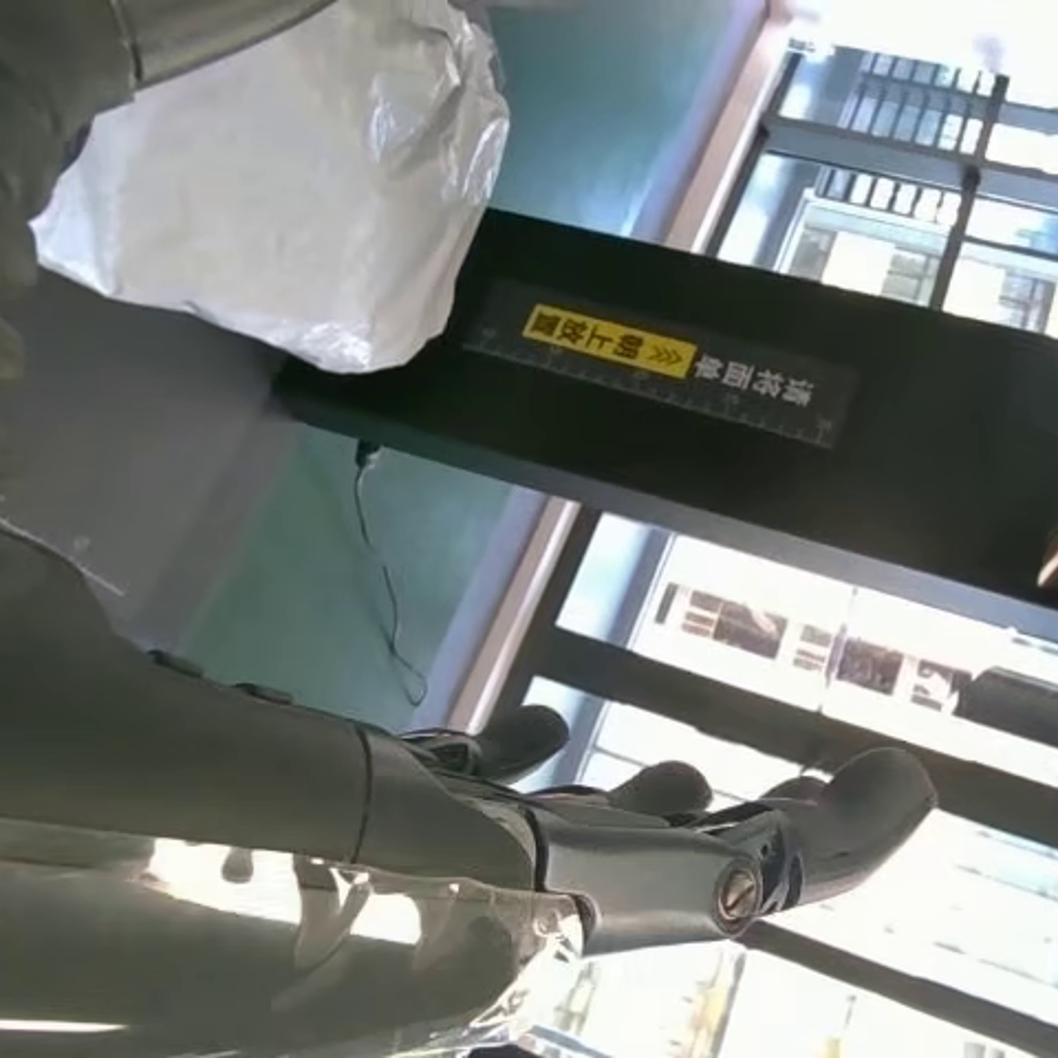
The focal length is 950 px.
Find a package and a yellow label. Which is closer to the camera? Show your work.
Package: at (270, 197), depth ≈ 36.0 cm
Yellow label: at (616, 342), depth ≈ 48.5 cm
Comparison: 36.0 < 48.5
Closer: package
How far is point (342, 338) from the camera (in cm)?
42.3
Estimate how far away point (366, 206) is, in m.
0.381
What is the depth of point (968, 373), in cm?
46.3
